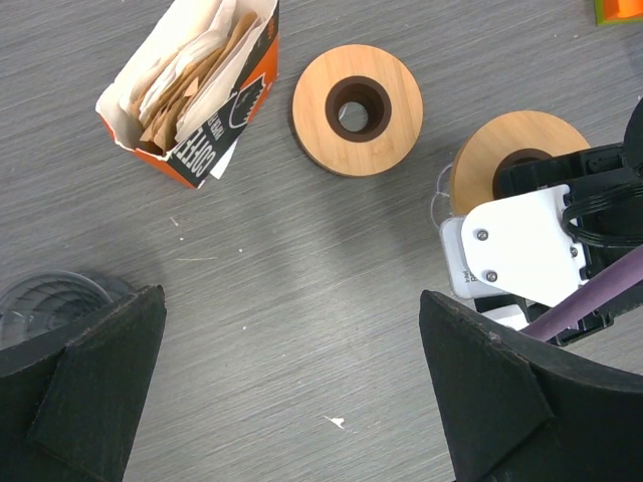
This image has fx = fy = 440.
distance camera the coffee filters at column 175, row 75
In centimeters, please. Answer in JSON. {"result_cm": 29.3}
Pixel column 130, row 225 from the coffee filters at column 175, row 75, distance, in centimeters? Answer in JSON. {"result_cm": 16.2}
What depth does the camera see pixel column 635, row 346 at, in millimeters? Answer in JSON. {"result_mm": 457}
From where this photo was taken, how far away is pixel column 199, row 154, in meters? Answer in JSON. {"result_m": 0.338}
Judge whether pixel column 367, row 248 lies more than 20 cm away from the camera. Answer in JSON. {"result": true}
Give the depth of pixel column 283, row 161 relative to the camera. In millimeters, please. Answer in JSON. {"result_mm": 413}
